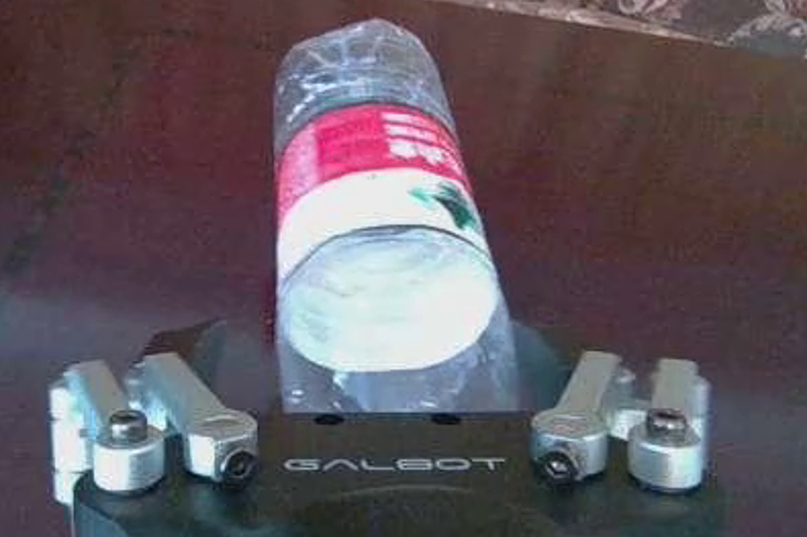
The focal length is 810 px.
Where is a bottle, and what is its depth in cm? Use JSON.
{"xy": [391, 309], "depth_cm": 21.0}
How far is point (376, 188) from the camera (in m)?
0.22
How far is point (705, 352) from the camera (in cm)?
27.0
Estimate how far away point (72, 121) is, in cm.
32.6
